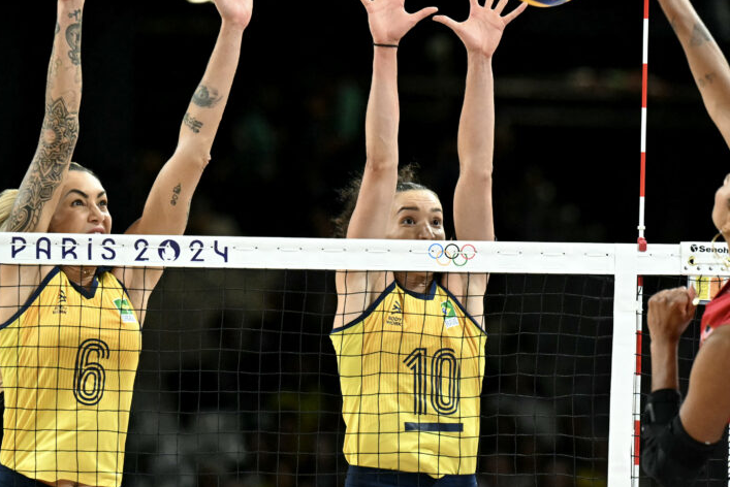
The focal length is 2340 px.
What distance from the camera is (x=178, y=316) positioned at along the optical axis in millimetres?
23297

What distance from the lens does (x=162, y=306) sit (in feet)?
75.4

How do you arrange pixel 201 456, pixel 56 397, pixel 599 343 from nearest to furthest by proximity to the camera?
pixel 56 397 → pixel 201 456 → pixel 599 343

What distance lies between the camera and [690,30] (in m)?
8.63

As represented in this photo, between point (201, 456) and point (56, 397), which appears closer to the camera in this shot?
point (56, 397)

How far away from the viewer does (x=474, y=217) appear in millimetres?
10336

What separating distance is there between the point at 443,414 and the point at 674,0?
2163 mm

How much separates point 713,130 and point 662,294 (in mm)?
21489

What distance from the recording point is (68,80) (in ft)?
31.5

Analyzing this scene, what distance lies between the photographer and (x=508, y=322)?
993 inches

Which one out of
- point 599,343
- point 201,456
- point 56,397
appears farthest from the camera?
point 599,343

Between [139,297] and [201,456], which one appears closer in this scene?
[139,297]

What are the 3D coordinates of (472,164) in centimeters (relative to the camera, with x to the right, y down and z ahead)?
(48, -35, 1045)

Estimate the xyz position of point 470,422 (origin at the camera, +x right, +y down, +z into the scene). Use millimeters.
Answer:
(437, 743, 9714)

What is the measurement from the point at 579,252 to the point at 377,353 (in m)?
0.95

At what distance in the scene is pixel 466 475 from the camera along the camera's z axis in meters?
9.70

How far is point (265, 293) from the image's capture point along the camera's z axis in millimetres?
23498

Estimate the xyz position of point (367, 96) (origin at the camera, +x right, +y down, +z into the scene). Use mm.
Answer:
(22, -1609, 25581)

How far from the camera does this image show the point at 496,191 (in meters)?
27.2

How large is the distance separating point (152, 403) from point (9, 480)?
14.0m

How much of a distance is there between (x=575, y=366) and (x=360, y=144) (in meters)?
4.59

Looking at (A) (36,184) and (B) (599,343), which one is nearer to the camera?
(A) (36,184)

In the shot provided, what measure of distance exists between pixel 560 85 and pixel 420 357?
1861 centimetres
